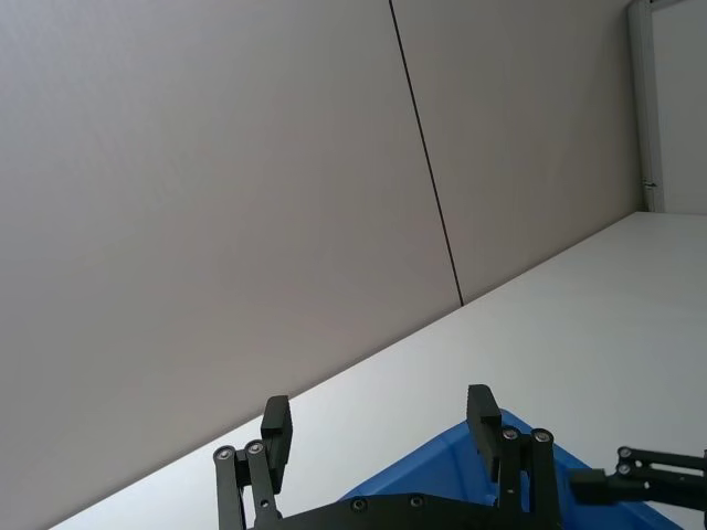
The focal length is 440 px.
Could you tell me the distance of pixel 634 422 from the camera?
1.209 feet

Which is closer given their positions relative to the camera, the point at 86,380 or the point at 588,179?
the point at 86,380

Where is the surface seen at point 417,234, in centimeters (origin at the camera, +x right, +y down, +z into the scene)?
(8.5, -3.3, 60.5)

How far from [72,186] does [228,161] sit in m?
0.150

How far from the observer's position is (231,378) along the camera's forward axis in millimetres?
509

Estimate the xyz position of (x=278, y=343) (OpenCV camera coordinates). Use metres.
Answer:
(-0.093, 0.104, 0.532)

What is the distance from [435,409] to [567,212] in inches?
18.37

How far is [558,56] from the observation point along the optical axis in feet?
2.226

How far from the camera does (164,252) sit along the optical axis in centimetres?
45.6

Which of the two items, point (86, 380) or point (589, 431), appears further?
point (86, 380)

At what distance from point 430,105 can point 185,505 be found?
21.49 inches

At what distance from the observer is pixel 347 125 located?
0.534 m

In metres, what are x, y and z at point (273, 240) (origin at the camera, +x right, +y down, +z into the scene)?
(-0.096, -0.021, 0.510)

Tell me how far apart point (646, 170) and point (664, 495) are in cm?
75.2

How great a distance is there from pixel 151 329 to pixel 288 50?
34.3 centimetres

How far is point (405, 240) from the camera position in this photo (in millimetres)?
597

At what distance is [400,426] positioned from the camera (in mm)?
446

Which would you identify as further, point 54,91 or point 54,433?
point 54,433

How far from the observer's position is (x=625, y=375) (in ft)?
1.394

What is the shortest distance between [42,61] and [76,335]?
0.256m

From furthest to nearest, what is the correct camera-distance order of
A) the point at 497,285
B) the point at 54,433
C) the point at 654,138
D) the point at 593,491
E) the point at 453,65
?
the point at 654,138 > the point at 497,285 > the point at 453,65 > the point at 54,433 > the point at 593,491

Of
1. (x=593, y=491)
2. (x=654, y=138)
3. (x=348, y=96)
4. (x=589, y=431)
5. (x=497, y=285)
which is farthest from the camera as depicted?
(x=654, y=138)

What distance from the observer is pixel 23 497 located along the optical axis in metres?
0.424
